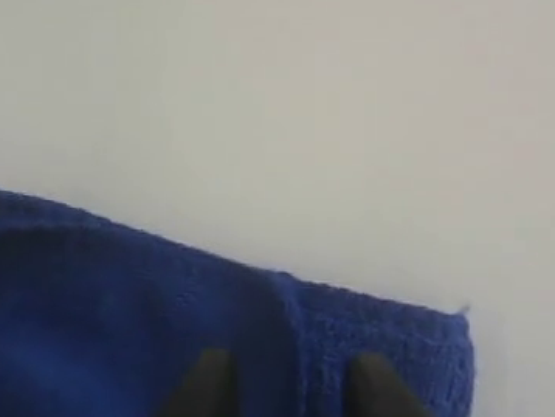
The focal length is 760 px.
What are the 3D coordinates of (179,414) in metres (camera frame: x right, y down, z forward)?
(-0.012, 0.025, 0.094)

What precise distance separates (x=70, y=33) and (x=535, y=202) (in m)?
0.122

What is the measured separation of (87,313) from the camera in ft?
0.509

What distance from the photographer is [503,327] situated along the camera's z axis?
6.17 inches

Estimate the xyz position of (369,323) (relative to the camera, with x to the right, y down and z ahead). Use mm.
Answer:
(18, 22, 147)

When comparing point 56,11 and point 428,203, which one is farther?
point 56,11

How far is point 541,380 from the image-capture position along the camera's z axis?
15.2 centimetres

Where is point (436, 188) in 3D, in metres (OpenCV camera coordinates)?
(0.035, -0.004, 0.169)

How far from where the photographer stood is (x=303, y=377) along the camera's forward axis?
14.2 centimetres

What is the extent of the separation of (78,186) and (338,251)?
2.55 inches

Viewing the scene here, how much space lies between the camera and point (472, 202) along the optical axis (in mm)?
166

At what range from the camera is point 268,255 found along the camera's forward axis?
0.170 meters

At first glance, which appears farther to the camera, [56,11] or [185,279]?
[56,11]

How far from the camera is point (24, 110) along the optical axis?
193 mm

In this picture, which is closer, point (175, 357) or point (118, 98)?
point (175, 357)

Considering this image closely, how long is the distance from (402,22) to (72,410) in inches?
4.49

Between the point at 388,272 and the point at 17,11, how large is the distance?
12.0 cm

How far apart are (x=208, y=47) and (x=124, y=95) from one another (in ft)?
0.078

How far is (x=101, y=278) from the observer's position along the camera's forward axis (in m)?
0.156

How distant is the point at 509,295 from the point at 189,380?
3.22 inches

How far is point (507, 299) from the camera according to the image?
158mm
